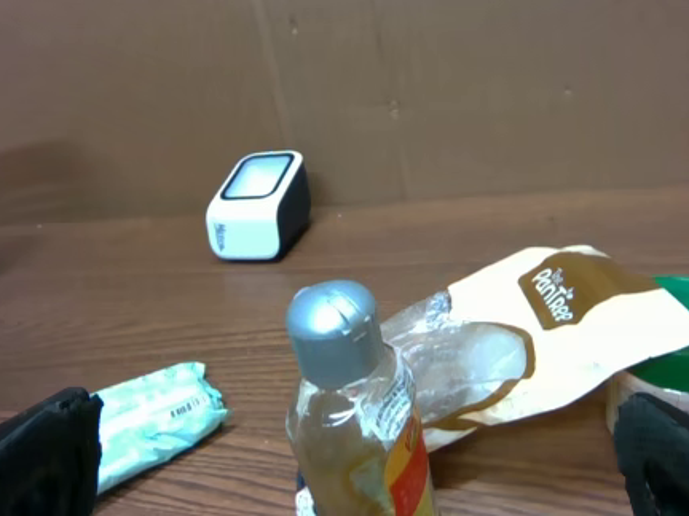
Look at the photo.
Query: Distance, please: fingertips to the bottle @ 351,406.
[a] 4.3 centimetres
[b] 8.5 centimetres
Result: b
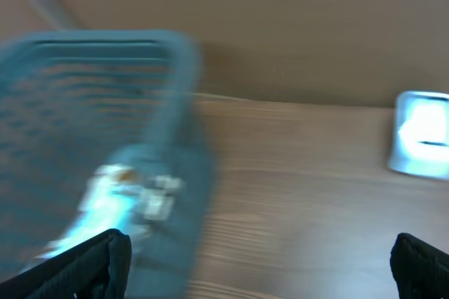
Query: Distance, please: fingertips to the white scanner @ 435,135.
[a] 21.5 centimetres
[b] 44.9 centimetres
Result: b
